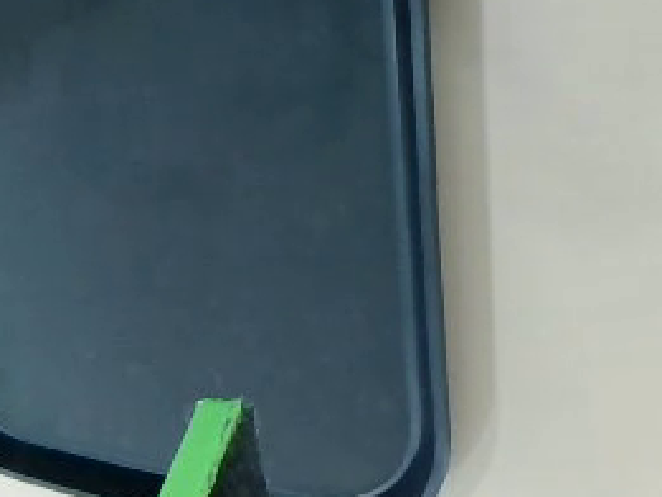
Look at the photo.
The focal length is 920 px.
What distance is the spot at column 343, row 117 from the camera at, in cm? 28.9
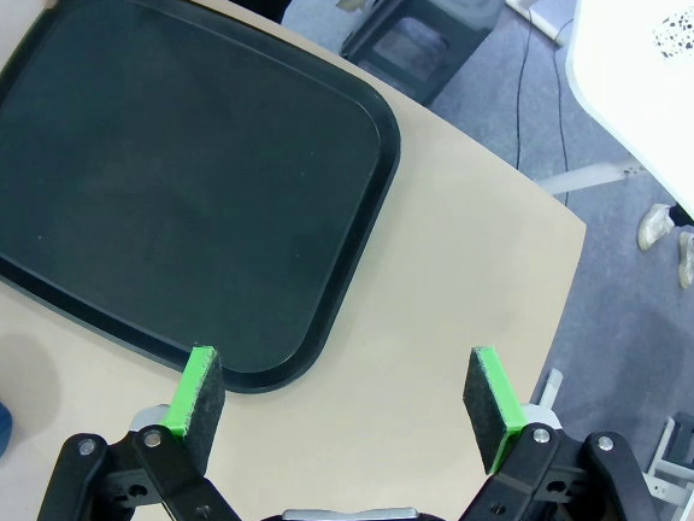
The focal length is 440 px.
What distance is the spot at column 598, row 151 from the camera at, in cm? 157.3
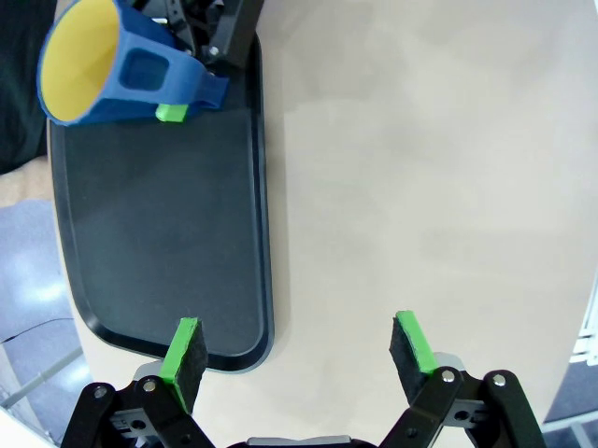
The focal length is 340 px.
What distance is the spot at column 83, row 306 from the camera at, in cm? 36.0
